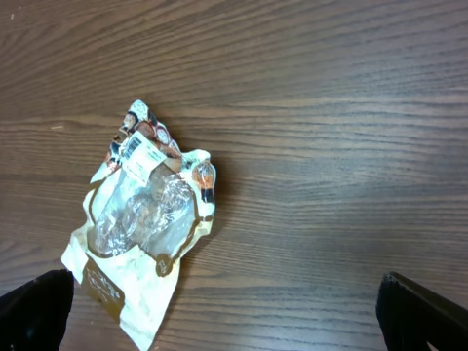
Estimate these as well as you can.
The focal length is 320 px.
how much distance between gripper fingers and the packet
Measure in centimetres. Tell me briefly. Straight-line range from the fingertips to the packet: 21.9cm.
